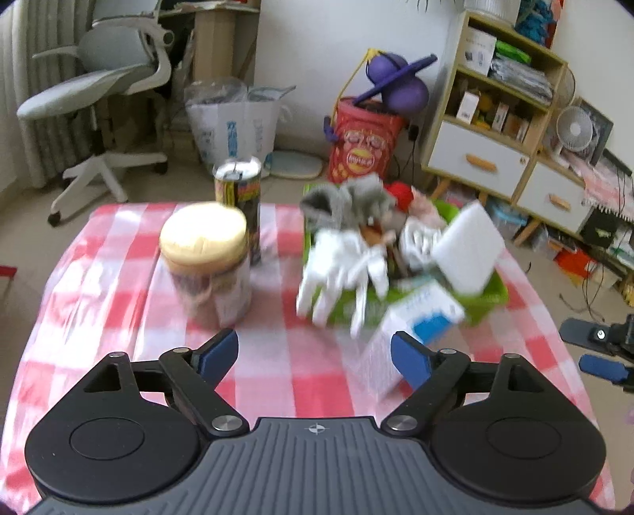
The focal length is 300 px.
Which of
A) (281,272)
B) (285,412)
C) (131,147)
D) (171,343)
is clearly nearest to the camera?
(285,412)

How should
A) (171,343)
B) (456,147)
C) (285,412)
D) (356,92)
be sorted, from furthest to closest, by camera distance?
(356,92)
(456,147)
(171,343)
(285,412)

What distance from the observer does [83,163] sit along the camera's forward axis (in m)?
0.89

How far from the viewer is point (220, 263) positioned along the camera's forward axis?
23.6 cm

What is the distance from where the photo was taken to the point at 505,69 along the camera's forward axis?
629 millimetres

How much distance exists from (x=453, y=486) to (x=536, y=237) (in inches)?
55.16

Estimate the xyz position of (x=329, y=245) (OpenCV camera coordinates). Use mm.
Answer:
(12, -21, 272)

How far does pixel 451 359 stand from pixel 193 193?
1096mm

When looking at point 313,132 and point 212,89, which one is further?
point 313,132

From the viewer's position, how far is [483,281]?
0.29 metres

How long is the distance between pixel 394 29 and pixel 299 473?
4.223ft

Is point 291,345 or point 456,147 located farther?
point 456,147

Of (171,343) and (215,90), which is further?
(215,90)

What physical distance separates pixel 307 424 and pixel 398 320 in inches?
6.32

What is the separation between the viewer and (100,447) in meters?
0.04

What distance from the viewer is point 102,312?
0.931ft

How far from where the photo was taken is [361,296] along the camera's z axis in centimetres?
26.3

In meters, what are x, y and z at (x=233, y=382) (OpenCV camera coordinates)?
(-0.079, 0.110, 0.261)

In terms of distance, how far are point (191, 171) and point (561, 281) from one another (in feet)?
5.45

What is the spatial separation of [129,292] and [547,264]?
144.9cm

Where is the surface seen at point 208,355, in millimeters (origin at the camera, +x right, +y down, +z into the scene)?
(-42, 34, 105)

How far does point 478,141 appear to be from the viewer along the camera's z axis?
32.72 inches

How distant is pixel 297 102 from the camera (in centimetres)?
117.1
